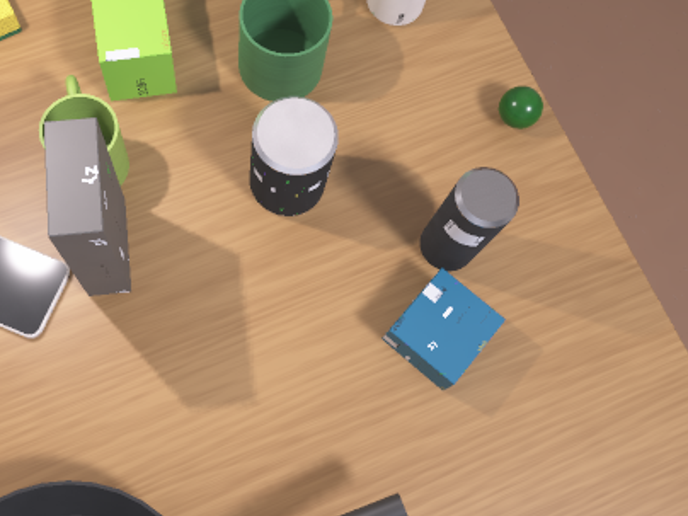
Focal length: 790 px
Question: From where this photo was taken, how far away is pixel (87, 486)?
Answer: About 62.6 cm

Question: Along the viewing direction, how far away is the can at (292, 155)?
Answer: About 66.4 cm

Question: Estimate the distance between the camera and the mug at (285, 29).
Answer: About 82.1 cm

